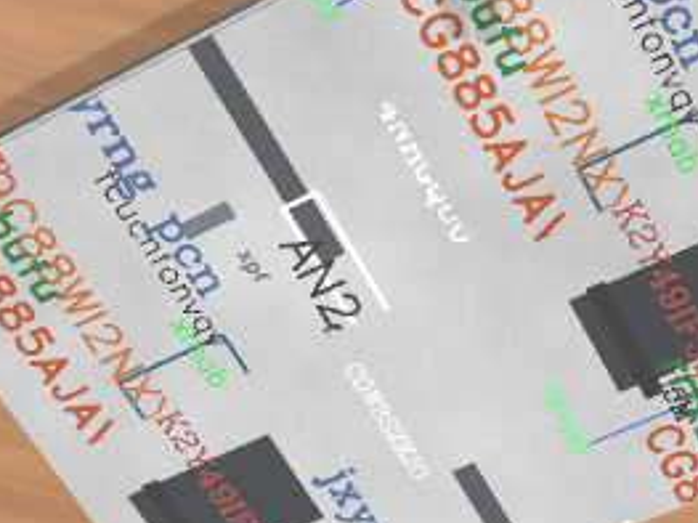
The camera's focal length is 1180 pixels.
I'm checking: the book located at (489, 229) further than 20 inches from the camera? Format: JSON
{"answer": false}
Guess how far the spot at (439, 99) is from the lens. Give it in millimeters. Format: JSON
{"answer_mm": 216}
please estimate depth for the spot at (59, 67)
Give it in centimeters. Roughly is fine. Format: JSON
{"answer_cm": 23}
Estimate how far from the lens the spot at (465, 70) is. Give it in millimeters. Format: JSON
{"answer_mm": 212}
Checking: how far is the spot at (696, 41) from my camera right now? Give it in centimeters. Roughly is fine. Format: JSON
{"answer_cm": 20}
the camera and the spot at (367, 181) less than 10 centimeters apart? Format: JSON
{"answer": false}
